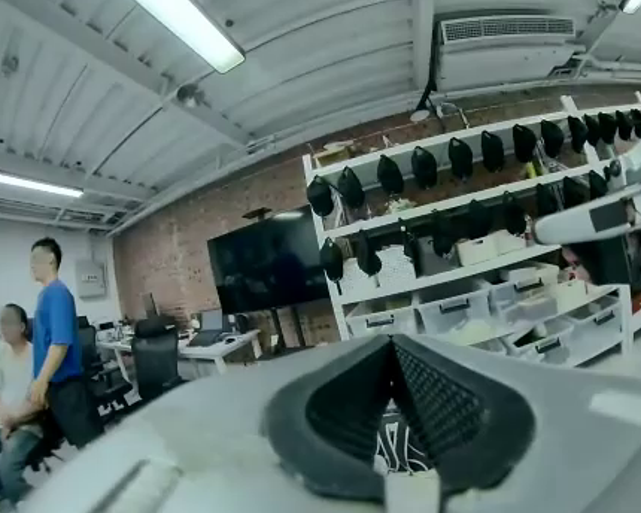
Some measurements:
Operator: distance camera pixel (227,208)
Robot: It's 2.528 m away.
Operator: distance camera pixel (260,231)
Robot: It's 1.834 m away.
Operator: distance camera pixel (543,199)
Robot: It's 0.817 m away.
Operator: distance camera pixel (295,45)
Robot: It's 1.268 m away.
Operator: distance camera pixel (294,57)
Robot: It's 1.385 m away.
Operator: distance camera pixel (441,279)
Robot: It's 1.171 m away.
